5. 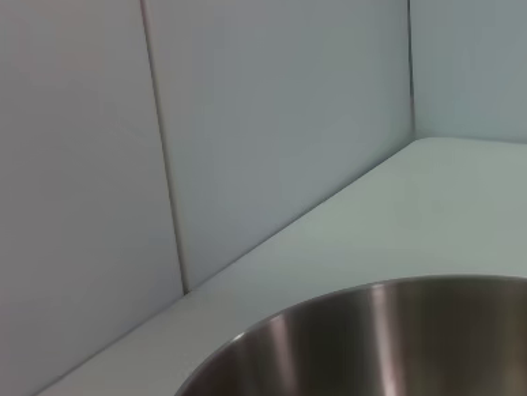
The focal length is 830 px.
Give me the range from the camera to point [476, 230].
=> Point [476, 230] sits about 25.6 in away.
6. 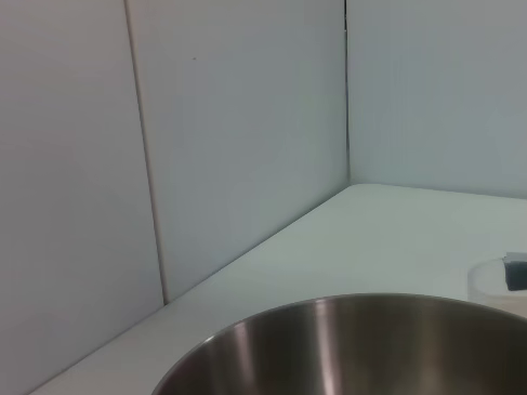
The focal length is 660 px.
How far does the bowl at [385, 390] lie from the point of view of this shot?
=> Somewhere near 15.5 in.
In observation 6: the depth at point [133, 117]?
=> It's 20.9 in away.
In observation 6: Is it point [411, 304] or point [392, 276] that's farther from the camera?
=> Point [392, 276], by depth.
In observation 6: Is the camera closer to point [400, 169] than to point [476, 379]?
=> No.
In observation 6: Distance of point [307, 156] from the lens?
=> The camera is 31.2 in from point [307, 156].
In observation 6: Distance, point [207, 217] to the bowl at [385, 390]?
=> Somewhere around 11.4 in.
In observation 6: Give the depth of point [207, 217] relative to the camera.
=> It's roughly 24.9 in from the lens.
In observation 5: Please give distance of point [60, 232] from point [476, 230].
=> Just about 12.8 in.
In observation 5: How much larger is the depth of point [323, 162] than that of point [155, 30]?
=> Around 8.0 in deeper.
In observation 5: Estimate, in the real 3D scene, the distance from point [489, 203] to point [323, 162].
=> I'd say 5.9 in.
